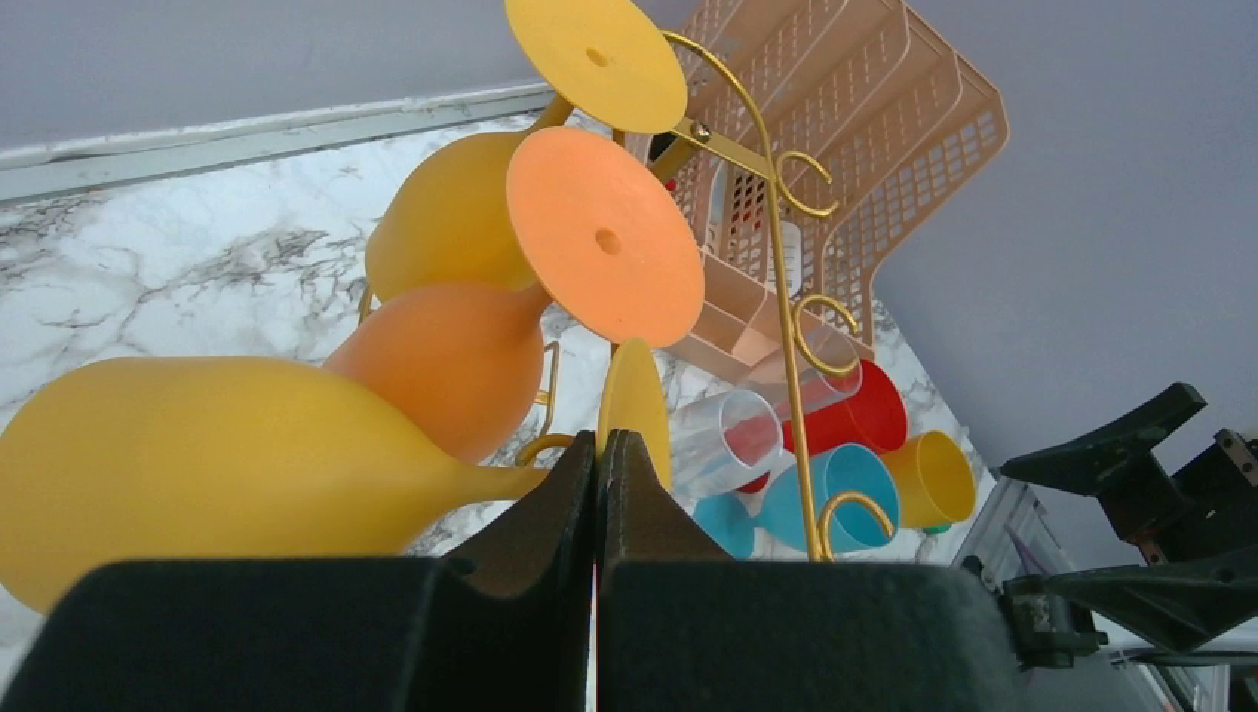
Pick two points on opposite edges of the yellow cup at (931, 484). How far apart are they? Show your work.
True size ≈ 7.9 cm
Edge pixels: (917, 436), (944, 523)
Apparent size = √((944 - 917)² + (523 - 436)²) = 91 px
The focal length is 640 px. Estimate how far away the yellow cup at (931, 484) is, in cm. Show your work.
Distance = focal length × true size / apparent size = 640 × 7.9 / 91 = 55.6 cm
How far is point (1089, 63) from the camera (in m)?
0.71
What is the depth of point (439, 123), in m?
0.61
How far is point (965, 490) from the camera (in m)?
0.58
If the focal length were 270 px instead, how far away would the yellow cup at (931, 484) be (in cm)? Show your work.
Distance = focal length × true size / apparent size = 270 × 7.9 / 91 = 23.4 cm
